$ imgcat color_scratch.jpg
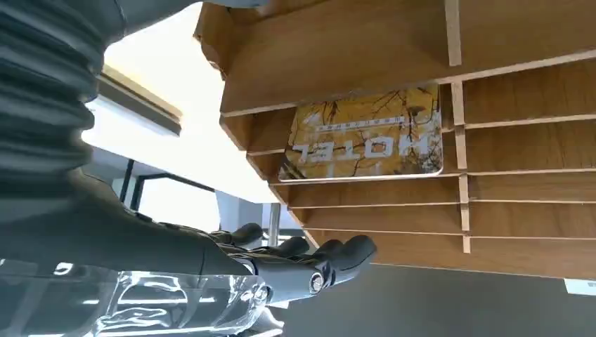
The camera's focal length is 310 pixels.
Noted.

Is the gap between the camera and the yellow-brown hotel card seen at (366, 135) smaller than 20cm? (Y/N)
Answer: Y
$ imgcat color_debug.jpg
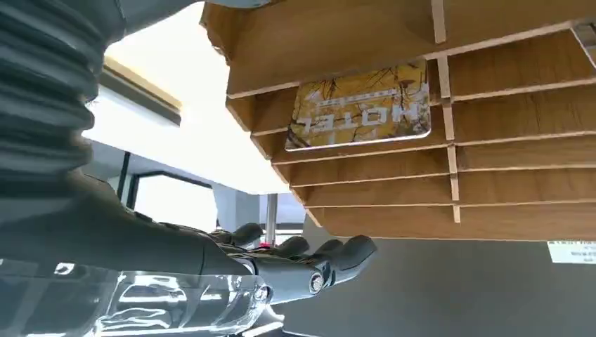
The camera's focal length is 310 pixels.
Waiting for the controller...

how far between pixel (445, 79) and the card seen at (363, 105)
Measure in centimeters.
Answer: About 3.5cm
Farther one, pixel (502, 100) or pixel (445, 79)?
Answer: Pixel (502, 100)
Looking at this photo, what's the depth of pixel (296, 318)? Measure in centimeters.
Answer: About 33.9cm
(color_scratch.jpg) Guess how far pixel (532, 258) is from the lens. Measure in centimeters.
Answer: About 16.6cm
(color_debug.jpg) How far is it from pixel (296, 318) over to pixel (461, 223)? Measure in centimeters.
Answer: About 22.3cm
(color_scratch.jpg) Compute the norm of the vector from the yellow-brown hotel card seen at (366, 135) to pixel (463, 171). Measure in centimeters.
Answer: About 5.6cm
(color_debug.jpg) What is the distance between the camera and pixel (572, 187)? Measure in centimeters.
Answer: About 15.4cm
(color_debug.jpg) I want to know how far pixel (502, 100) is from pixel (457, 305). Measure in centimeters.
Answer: About 22.7cm
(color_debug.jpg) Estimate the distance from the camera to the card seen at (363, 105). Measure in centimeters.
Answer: About 11.3cm
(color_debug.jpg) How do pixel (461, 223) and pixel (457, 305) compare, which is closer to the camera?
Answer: Pixel (461, 223)
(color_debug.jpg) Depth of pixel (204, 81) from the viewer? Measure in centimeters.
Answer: About 28.1cm
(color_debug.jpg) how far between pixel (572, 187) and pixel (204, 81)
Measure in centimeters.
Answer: About 27.6cm
